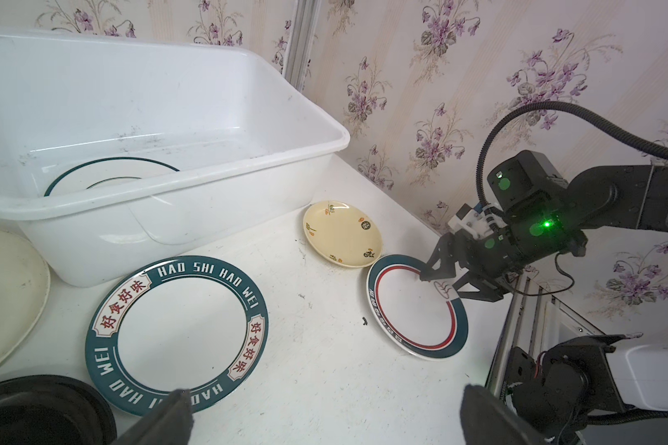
[request] Distance from the end of the fingers to the black plate seen at x=24, y=430, please. Report lengths in cm.
[reply] approx. 30.0 centimetres
[request] What lateral correction lines the TCP up with the lettered plate seen at x=178, y=327 in cm?
[reply] left by 17.0 centimetres
[request] How far past the fingertips, in the pointing direction, is the lettered plate seen at x=178, y=327 in cm?
[reply] approx. 18.8 centimetres
[request] can u tell if the cream plate seen at x=344, y=236 is left or right of gripper
[reply] right
